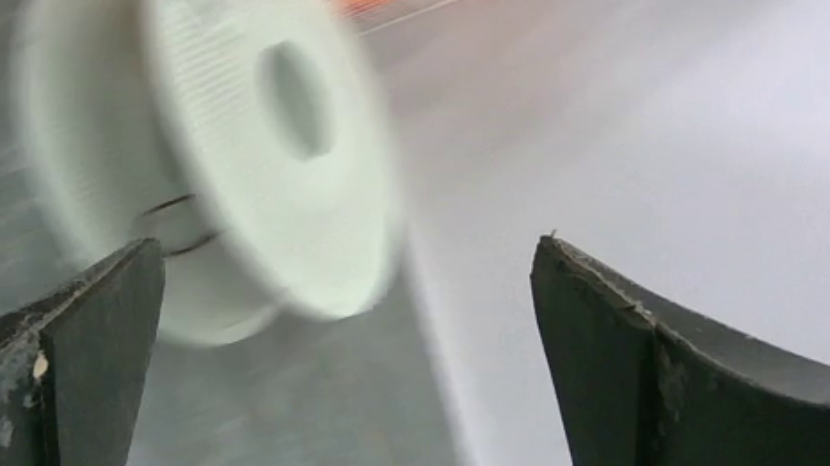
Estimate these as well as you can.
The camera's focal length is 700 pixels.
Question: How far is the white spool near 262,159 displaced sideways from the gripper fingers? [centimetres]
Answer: 3.3 cm left or so.

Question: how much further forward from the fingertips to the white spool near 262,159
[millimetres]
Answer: 97 mm forward.

